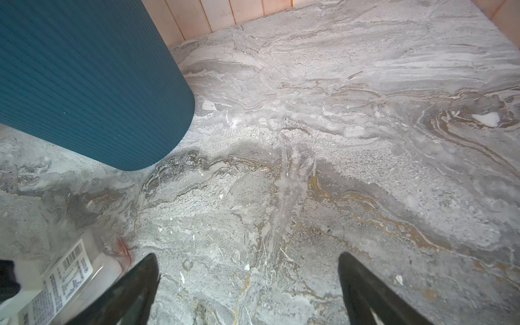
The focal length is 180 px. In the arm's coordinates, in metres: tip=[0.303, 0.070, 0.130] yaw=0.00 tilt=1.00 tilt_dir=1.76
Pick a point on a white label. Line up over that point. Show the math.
White label: at (71, 272)
Where the gripper would land: (277, 264)
Gap right in the image ≈ -0.227 m
Gap up in the image ≈ -0.005 m
Image right, in the arm's axes = (cos(yaw), sin(yaw)) = (cos(0.00), sin(0.00)) = (1.000, 0.000)
Image up, in the arm's axes = (-sin(yaw), cos(yaw)) = (0.000, 1.000)
Move = gap right · image right + gap up · image up = -0.227 · (1.000, 0.000) + (-0.005) · (0.000, 1.000) = (-0.227, -0.005) m
Goal = tip + move = (0.303, 0.070) + (-0.227, -0.005) = (0.076, 0.065) m
Length of the move = √((-0.227)² + (-0.005)²) = 0.227 m
Already lined up (within 0.02 m)? 0.227 ≥ 0.02, so no
